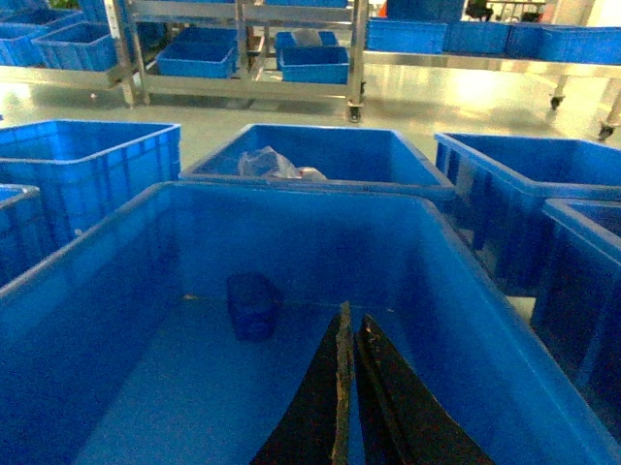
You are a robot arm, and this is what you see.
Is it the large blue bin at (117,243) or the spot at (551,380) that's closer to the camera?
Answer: It looks like the spot at (551,380) is nearer.
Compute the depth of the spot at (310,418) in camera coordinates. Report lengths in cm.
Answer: 6.4 cm, roughly.
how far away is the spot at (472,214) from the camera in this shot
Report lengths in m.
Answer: The spot at (472,214) sits about 0.683 m away.
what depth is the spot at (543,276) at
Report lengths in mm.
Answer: I'd say 459 mm.
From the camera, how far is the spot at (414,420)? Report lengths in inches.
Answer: Somewhere near 2.6 in.
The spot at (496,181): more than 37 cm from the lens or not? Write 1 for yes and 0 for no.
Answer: 1
